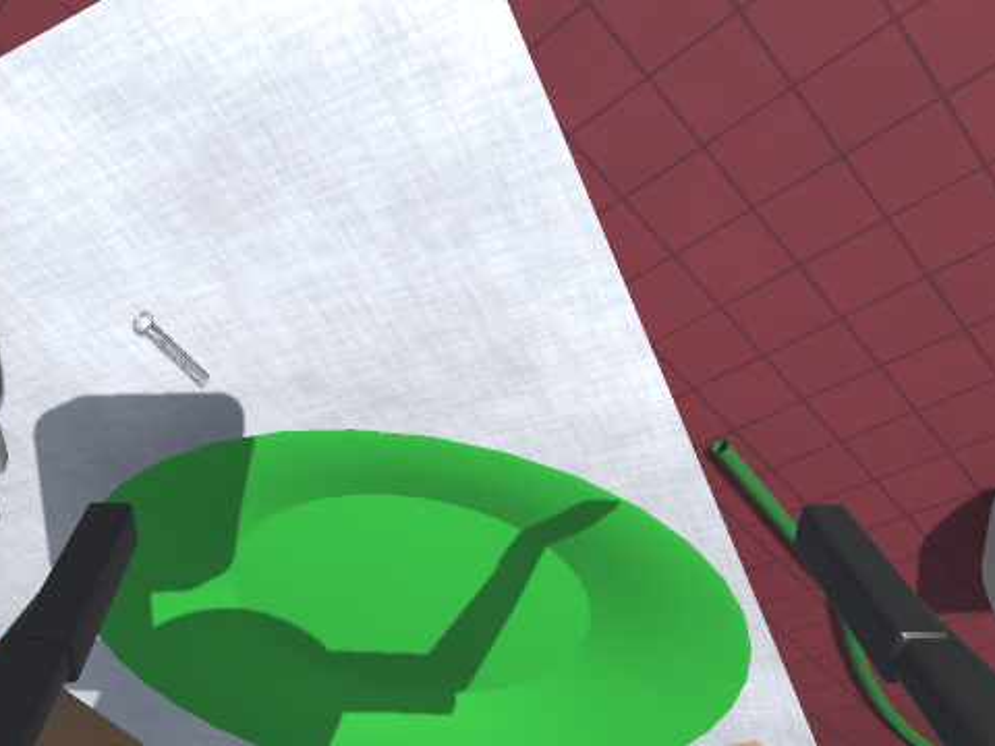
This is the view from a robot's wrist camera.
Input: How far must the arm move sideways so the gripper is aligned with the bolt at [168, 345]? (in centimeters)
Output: My estimate is 6.0 cm left.
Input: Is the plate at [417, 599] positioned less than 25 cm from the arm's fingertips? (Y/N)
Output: Y.
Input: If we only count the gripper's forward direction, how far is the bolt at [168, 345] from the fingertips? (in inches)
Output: That'd be 3.1 in.
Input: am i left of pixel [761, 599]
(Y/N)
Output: Y.
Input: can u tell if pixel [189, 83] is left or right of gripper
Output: Left, judging by the image.
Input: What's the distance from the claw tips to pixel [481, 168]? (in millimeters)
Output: The fingertips are 68 mm from pixel [481, 168].
